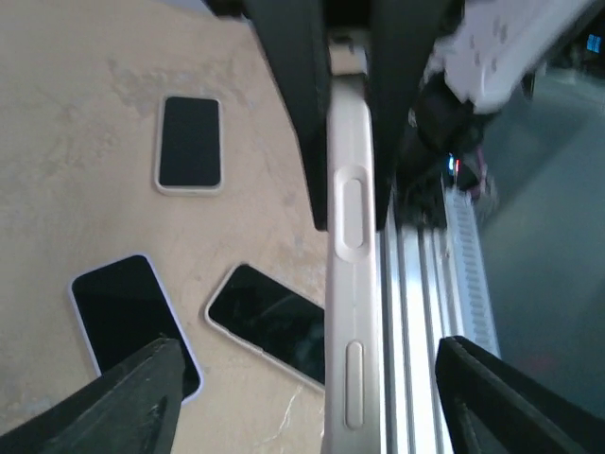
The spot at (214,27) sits 58 cm from the camera.
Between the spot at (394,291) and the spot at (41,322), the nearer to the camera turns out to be the spot at (41,322).
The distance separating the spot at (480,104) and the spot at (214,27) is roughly 43 cm.
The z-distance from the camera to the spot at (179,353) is 10 cm.
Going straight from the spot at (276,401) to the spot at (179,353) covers 28 cm.
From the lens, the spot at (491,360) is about 8 cm away.
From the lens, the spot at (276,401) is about 34 cm away.
